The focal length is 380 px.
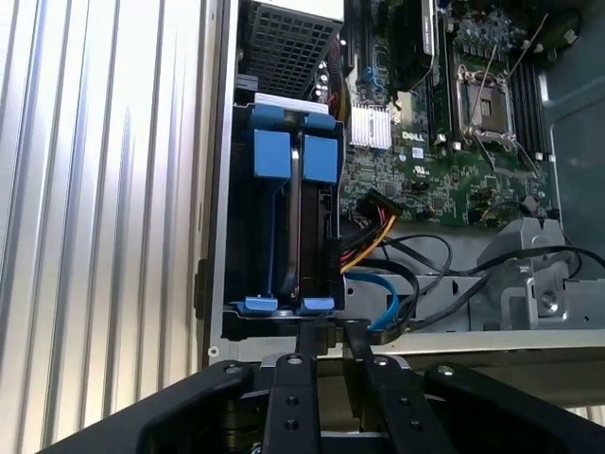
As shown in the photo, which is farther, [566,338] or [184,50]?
[184,50]

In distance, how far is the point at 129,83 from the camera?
35.2cm

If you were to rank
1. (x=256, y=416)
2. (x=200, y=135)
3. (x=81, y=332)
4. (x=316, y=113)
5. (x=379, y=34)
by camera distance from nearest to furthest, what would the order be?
1. (x=256, y=416)
2. (x=316, y=113)
3. (x=81, y=332)
4. (x=200, y=135)
5. (x=379, y=34)

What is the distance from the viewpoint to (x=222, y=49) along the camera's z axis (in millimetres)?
194

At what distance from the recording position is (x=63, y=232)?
0.316 meters

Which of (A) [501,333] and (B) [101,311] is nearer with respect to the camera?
(A) [501,333]

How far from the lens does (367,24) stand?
40.9cm

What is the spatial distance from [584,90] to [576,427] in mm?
477

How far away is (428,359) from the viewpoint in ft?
0.657

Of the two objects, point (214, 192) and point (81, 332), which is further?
point (81, 332)

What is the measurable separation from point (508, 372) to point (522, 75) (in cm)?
40.6

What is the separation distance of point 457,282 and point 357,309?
0.292ft

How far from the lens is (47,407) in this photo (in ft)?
0.963

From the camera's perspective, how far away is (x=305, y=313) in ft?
0.643

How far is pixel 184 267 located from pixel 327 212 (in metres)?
0.180

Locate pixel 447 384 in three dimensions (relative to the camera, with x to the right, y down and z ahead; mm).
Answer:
(39, 42, 101)

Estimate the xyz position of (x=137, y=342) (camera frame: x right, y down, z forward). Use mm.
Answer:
(-143, 96, 320)

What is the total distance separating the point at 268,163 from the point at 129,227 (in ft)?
0.624

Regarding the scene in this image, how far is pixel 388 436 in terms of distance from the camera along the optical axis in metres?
0.078

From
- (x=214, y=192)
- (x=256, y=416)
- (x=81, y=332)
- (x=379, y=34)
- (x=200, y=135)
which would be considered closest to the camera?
(x=256, y=416)

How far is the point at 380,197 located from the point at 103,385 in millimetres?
273

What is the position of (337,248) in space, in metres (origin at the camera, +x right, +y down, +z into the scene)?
(0.019, 0.009, 0.204)

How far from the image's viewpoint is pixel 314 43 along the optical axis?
0.242 m
